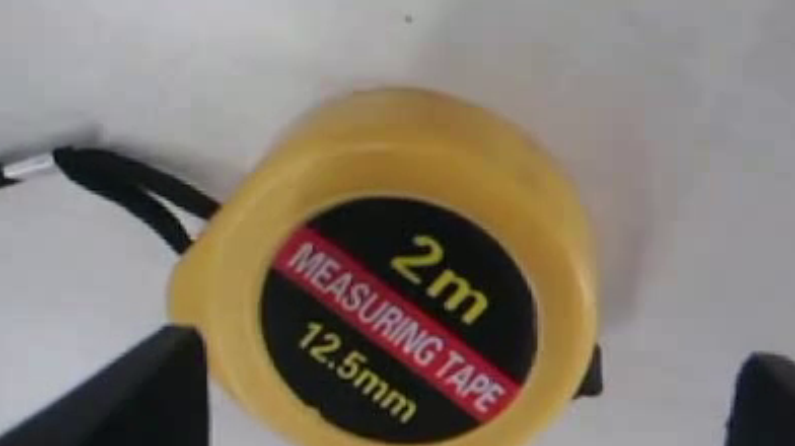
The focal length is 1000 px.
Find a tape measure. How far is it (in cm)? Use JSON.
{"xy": [390, 290], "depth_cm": 14.2}
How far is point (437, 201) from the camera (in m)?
0.14
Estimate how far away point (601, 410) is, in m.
0.17
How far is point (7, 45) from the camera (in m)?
0.15
